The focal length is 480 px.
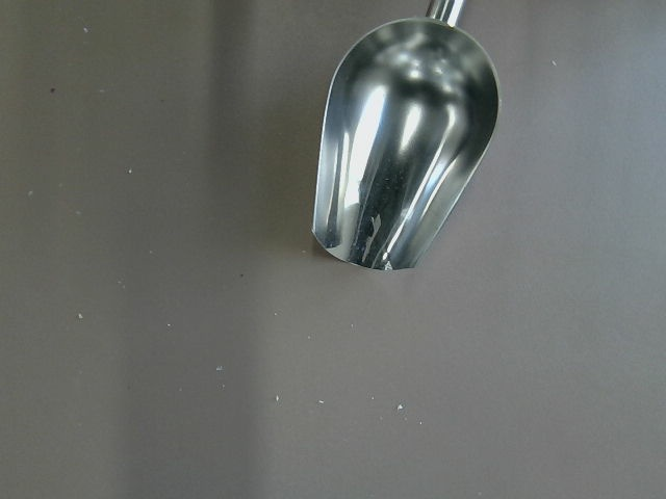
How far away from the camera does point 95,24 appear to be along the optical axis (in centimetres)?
30.5

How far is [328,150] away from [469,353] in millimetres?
162

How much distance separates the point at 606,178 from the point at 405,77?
151 mm

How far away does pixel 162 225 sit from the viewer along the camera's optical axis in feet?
1.020

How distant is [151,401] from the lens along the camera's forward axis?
1.034 ft

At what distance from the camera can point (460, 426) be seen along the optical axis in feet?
1.051

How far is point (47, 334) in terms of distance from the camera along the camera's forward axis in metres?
0.312

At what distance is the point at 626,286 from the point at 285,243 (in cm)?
22.8

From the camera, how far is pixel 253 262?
0.313 m

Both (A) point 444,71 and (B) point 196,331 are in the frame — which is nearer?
(A) point 444,71

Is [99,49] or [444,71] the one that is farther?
[99,49]

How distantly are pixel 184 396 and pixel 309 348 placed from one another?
0.287ft

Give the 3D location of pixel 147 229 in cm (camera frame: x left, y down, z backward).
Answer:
(12.1, -1.2, -31.1)

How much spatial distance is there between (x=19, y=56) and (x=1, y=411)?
0.230m

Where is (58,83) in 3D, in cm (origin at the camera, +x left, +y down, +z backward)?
(17.6, -10.5, -30.6)

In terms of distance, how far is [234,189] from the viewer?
311mm

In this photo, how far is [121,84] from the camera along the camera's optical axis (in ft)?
1.006

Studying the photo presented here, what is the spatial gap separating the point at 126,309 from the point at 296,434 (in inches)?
5.43

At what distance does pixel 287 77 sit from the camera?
0.309 metres

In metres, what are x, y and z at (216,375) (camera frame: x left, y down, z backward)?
(0.077, 0.084, -0.315)

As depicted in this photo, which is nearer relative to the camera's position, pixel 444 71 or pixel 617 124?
pixel 444 71
